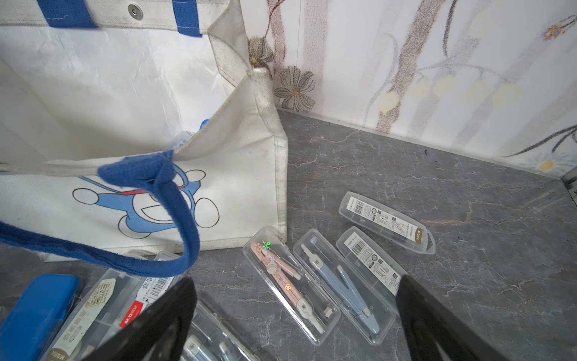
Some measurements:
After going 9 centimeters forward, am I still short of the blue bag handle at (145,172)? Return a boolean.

false

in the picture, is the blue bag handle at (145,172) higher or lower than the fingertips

higher

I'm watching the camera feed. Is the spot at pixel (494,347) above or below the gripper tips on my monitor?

below

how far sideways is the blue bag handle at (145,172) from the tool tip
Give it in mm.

left 83 millimeters

